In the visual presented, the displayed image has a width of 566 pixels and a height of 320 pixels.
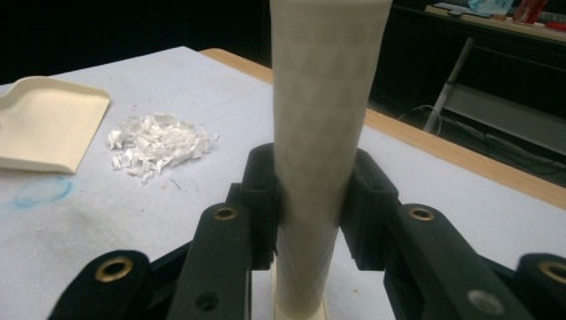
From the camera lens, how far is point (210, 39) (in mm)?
1442

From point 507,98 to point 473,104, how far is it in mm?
143

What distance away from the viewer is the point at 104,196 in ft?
0.996

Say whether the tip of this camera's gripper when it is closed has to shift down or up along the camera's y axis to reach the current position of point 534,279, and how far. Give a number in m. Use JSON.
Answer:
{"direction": "down", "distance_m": 0.017}

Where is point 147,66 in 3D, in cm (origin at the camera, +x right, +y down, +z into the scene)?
(-26.9, -18.7, 57.6)

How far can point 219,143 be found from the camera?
398 mm

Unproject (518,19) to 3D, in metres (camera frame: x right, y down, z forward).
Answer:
(0.780, -0.465, 0.953)

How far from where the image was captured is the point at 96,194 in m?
0.305

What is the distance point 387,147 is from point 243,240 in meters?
0.402

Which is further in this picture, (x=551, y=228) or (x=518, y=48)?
(x=518, y=48)

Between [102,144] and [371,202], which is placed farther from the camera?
[102,144]

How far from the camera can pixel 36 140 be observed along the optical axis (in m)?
0.364

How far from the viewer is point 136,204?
0.982ft

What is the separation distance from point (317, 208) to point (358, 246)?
0.016 meters

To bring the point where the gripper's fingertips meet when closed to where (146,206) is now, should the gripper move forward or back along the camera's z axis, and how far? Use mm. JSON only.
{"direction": "forward", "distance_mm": 187}

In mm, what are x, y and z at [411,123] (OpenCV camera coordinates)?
(790, -223, 1768)

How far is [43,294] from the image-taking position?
0.728ft

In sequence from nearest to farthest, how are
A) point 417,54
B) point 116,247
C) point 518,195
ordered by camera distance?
point 116,247 < point 518,195 < point 417,54

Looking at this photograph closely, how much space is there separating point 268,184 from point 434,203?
32.4 cm

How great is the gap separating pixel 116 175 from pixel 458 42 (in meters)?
1.633

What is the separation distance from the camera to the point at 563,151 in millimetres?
1320

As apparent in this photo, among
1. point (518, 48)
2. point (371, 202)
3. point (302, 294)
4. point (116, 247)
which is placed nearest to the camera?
point (371, 202)

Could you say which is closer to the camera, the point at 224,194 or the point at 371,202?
the point at 371,202

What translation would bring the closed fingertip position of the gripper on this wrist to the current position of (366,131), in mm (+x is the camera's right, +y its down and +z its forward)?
(124, -52, 347)

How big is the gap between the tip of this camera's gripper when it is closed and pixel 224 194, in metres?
0.226

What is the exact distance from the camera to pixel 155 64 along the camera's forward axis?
0.588 meters

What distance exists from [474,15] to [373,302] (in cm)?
115.2
